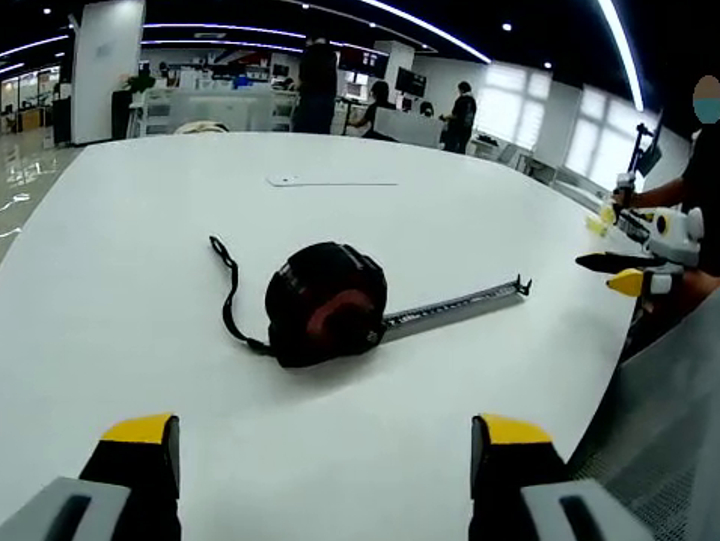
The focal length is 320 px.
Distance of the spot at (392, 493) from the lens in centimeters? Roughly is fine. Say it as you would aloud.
Fifteen centimetres.
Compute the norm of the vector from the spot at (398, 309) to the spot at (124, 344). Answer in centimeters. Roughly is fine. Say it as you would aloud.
Twenty-five centimetres.
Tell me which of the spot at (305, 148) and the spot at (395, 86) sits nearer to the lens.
The spot at (305, 148).
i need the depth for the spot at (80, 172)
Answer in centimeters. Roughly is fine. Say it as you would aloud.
Forty-seven centimetres.
